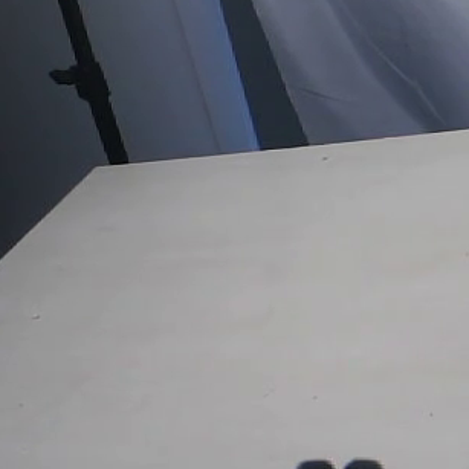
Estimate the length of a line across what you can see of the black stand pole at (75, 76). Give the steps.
Real size ≈ 4.7 cm
Edge pixels: (56, 83), (99, 68)
Apparent size = √((99 − 56)² + (83 − 68)²) = 46 px
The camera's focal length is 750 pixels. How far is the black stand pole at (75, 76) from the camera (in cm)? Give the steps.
Depth = focal length × real size ÷ apparent size = 750 × 4.7 ÷ 46 = 76.6 cm
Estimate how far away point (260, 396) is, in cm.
41.3
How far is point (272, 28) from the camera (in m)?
0.928
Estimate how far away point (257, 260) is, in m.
0.539
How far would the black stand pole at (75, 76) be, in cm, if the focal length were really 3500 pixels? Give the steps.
Depth = focal length × real size ÷ apparent size = 3500 × 4.7 ÷ 46 = 357.6 cm
